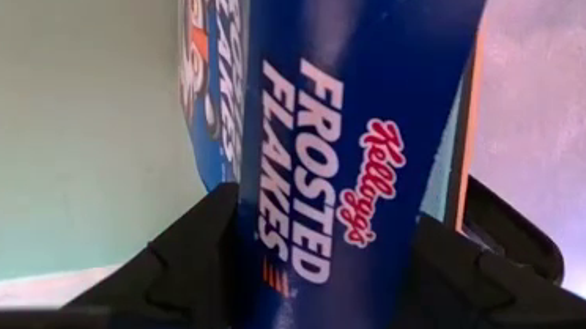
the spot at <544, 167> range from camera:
1474 millimeters
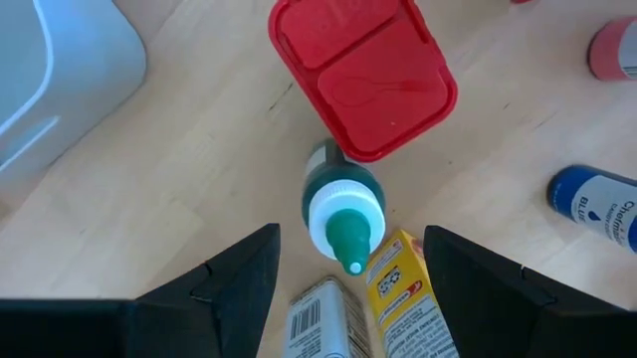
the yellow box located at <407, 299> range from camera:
164 millimeters
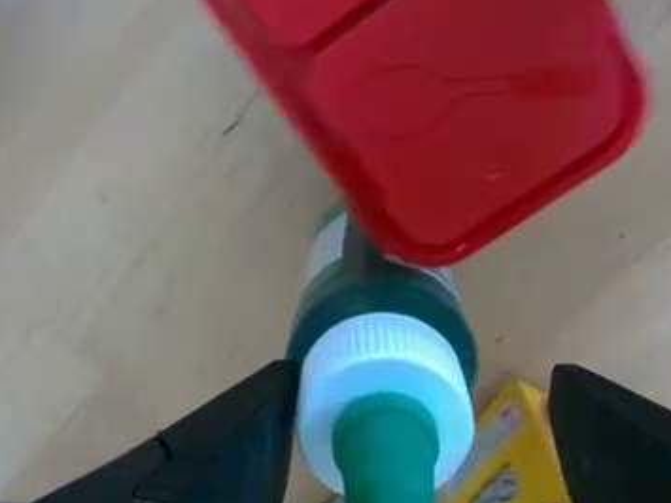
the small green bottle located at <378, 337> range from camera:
90 millimeters
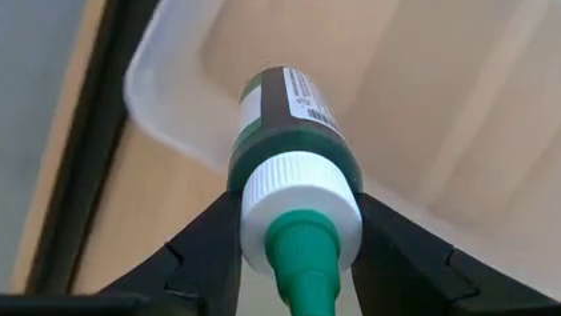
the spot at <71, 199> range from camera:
210 millimeters
